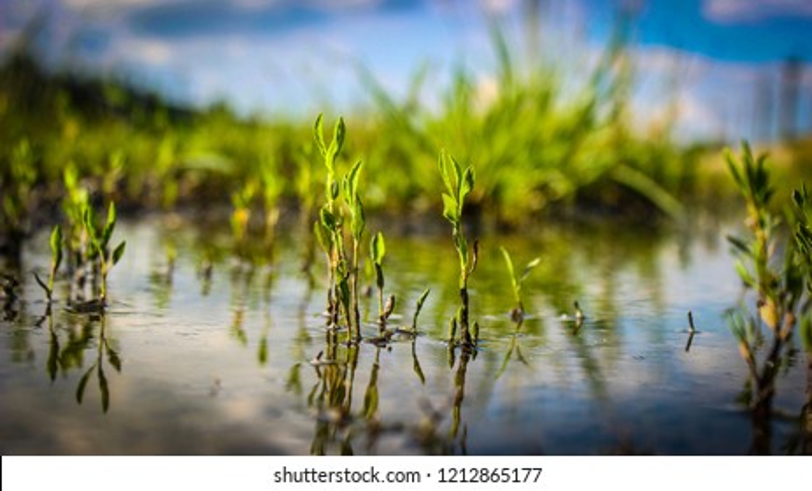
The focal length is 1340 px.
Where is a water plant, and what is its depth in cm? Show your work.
Location: (335, 230)
Opposite edges: (321, 114), (355, 341)
Span in the image = √((355 − 321)² + (341 − 114)²) = 230 px
Physical span ≈ 11.8 cm
Distance from the camera = focal length × physical span / span in the image = 1340 × 11.8 / 230 = 68.7 cm
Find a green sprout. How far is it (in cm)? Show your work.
Location: (769, 276)
Opposite edges: (765, 156), (769, 409)
Span in the image = √((769 − 765)² + (409 − 156)²) = 253 px
Physical span ≈ 12.7 cm
Distance from the camera = focal length × physical span / span in the image = 1340 × 12.7 / 253 = 67.3 cm
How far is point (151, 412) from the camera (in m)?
0.540
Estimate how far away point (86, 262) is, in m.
0.827
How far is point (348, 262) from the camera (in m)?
0.682
